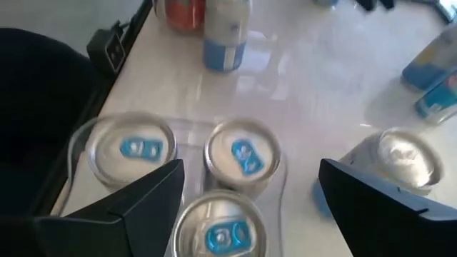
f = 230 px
Operator: If the red can located at <184, 11> shifted slightly left in the frame, would the horizontal distance between the red can located at <184, 11> and the blue can located at <435, 106> shrink?
Robot: no
Operator: For a time-of-flight sensor at the lens, would the blue can located at <435, 106> or the silver can located at <393, 154> return its echo later? Answer the silver can located at <393, 154> or the blue can located at <435, 106>.
Robot: the blue can
Operator: If you numbered the blue can located at <435, 106> and the red can located at <184, 11> from left to right, which would get number 1: the blue can located at <435, 106> or the red can located at <184, 11>?
Robot: the red can
Operator: Dragging both straight at the camera, does the silver can located at <393, 154> reach it before the red can located at <184, 11>?
Robot: yes
